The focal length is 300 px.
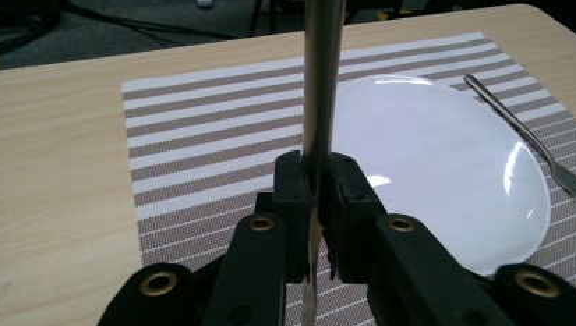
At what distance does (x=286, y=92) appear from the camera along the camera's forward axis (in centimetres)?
30.7

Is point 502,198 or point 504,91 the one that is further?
point 504,91

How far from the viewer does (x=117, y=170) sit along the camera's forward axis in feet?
0.79

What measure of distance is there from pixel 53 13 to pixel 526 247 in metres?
1.80

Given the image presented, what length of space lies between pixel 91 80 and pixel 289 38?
0.707 ft

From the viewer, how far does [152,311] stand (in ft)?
0.17

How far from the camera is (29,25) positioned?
129.5 centimetres

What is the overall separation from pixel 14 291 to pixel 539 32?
63.2 cm

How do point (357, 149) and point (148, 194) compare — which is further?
point (357, 149)

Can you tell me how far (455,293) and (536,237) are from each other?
0.758 feet

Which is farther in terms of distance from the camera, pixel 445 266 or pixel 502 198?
pixel 502 198

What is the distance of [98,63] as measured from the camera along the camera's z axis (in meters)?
0.31

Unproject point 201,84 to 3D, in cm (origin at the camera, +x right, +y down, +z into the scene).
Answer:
(-8.7, -7.9, 30.3)

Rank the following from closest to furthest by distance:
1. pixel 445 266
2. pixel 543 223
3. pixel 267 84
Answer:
1. pixel 445 266
2. pixel 543 223
3. pixel 267 84

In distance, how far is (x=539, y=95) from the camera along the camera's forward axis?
0.34 meters

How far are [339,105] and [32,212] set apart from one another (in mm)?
259

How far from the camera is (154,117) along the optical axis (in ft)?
0.90

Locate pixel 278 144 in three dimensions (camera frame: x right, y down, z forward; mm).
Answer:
(-9, -17, 269)

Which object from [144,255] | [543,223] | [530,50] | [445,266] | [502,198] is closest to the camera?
[445,266]

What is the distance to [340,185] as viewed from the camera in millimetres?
85

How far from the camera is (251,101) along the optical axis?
29.6 centimetres

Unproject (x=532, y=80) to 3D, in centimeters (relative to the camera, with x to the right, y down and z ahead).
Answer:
(29.2, -9.9, 35.9)

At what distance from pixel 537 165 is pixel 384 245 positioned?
0.906 ft
